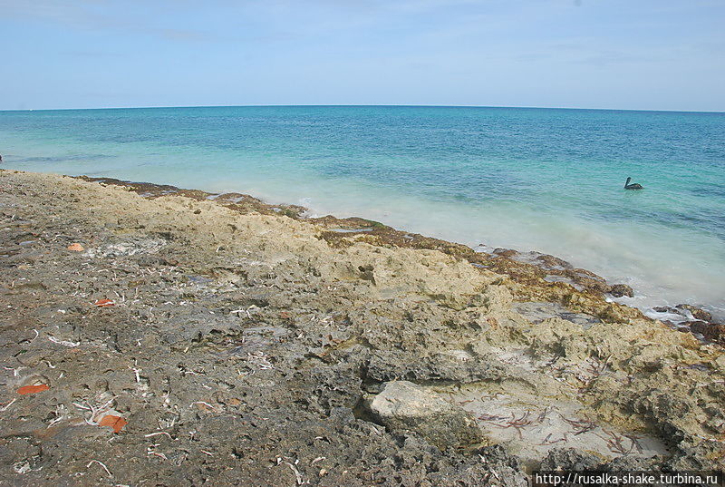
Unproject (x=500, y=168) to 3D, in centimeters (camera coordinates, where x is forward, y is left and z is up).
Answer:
(2109, -662, 360)

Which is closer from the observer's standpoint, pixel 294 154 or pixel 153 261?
pixel 153 261

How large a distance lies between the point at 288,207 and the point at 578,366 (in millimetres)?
10162

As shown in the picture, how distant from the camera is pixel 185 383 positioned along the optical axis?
3.89m

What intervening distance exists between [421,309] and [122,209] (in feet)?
24.2

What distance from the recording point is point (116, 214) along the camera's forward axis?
9.06 metres

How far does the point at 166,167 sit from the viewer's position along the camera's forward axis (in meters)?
21.9

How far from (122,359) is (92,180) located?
1546 cm

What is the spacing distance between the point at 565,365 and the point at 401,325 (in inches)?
69.3

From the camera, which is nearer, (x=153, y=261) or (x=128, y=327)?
(x=128, y=327)

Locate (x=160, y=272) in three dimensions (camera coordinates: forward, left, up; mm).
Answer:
(6238, 2856, -411)

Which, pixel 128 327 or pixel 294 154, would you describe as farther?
pixel 294 154

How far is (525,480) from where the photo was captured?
302 cm

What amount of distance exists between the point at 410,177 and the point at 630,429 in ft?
51.1

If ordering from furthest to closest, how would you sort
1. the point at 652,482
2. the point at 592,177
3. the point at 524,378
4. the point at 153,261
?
the point at 592,177 > the point at 153,261 > the point at 524,378 > the point at 652,482

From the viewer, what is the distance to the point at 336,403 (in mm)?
3783

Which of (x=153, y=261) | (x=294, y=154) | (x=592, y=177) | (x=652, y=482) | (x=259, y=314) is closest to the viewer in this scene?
(x=652, y=482)

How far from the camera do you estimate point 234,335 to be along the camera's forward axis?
15.8 ft

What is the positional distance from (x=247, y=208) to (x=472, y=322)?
877 centimetres

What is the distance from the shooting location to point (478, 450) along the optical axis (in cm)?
330

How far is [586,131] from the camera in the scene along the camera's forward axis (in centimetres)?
5234

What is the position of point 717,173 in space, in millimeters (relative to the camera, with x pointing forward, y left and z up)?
(19922, -16050, 3157)

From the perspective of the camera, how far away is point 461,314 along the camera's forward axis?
5.39m
